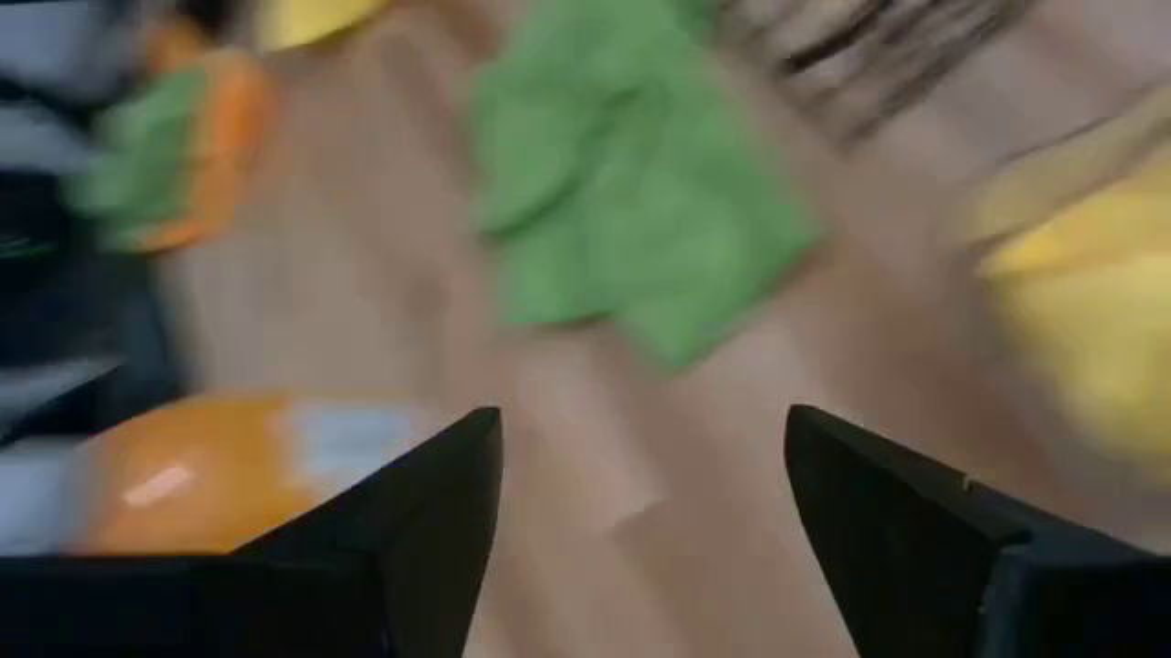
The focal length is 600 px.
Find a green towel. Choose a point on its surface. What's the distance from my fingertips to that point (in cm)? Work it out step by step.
Where the fingertips would meet: pixel (653, 433), depth ~ 10.9 cm
Green towel: pixel (641, 218), depth ~ 34.2 cm
Forward = object depth - fingertip depth = 34.2 - 10.9 = 23.3 cm
Right of the fingertips ~ 1.6 cm
Down from the fingertips ~ -8.4 cm
Distance = sqrt(forward**2 + right**2 + down**2) = sqrt(23.3**2 + 1.6**2 + (-8.4)**2) = 24.8 cm
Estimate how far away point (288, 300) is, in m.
0.51
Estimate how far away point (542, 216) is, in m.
0.37
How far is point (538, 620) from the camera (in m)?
0.34
